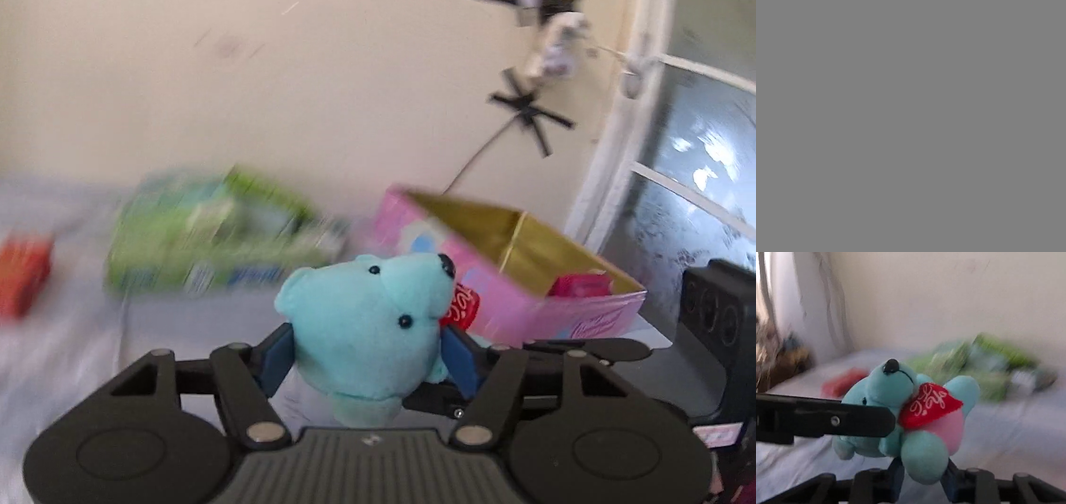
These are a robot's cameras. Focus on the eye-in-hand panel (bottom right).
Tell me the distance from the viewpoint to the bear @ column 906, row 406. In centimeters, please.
11.4

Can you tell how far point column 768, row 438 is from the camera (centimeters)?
7.5

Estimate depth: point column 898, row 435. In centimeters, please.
11.6

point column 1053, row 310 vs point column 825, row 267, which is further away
point column 825, row 267

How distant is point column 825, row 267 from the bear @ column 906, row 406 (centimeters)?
81.5

